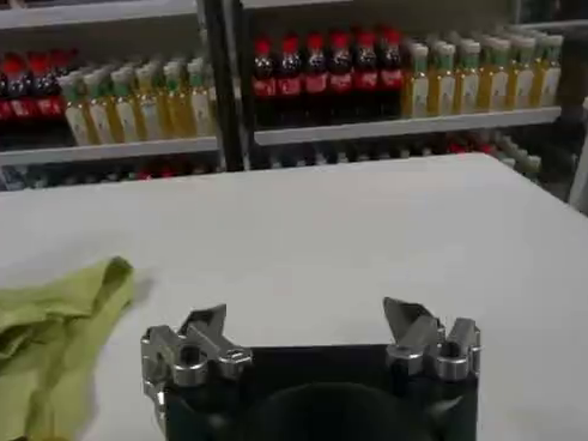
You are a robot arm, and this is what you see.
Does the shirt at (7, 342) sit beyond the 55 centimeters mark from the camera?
no
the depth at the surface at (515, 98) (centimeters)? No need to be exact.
111
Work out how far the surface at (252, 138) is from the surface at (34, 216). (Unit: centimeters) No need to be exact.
64
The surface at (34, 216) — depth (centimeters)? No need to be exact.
58
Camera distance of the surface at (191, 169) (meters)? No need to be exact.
1.33
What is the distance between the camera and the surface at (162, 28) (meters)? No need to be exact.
1.31
